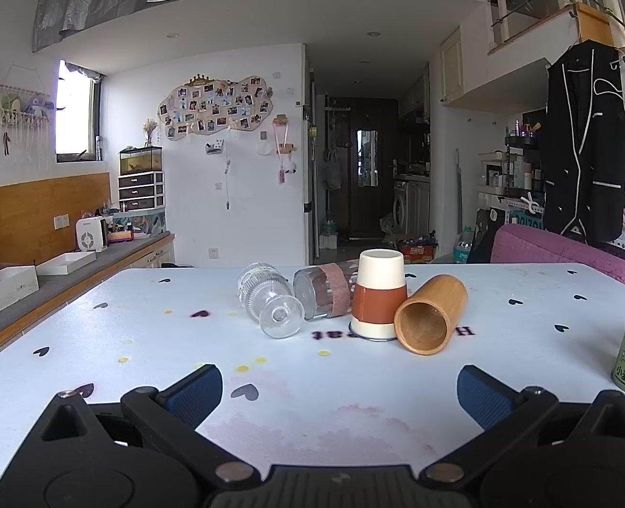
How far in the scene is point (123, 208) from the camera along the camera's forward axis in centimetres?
238.3

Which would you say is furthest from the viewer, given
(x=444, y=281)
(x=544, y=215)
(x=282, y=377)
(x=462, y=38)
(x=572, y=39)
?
(x=462, y=38)

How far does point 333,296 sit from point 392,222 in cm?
383.6

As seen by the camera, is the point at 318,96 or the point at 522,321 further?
the point at 318,96

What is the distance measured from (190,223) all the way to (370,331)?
2.438 m

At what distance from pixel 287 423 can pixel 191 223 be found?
8.327 feet

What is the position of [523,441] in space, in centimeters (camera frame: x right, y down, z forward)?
(4.9, 4.3, 6.4)

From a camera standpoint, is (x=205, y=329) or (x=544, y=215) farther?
(x=544, y=215)

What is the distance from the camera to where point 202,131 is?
8.075 feet

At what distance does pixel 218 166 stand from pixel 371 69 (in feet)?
5.478

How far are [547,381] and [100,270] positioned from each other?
6.197 ft

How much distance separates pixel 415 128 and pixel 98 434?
3.986 metres

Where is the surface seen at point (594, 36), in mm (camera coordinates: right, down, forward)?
(879, -746, 713)

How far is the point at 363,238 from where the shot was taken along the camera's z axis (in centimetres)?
455.3

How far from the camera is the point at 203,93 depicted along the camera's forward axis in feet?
7.865

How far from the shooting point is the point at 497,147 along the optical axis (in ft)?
7.420

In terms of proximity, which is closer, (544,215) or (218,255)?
(544,215)

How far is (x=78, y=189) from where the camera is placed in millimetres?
2146

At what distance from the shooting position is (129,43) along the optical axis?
72.41 inches

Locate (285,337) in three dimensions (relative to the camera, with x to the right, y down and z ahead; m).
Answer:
(-0.034, 0.102, 0.430)

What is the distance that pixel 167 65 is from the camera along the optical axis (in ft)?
7.681

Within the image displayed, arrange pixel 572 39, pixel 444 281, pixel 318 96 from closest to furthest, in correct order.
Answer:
1. pixel 444 281
2. pixel 572 39
3. pixel 318 96

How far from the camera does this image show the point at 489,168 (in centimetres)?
188.4
